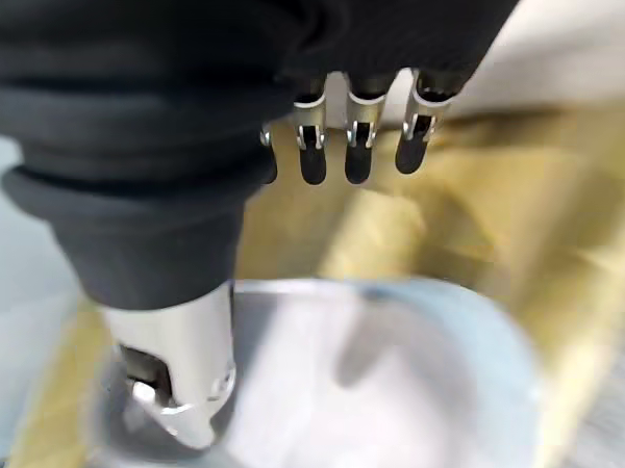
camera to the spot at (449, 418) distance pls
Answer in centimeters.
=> About 11cm.
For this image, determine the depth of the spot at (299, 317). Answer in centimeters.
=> About 14cm.
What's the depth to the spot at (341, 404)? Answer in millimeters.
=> About 139mm.
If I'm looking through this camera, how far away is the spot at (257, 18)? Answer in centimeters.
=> About 5cm.
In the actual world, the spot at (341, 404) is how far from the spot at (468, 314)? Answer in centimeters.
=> About 7cm.
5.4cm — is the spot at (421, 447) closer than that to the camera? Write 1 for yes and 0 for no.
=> 0
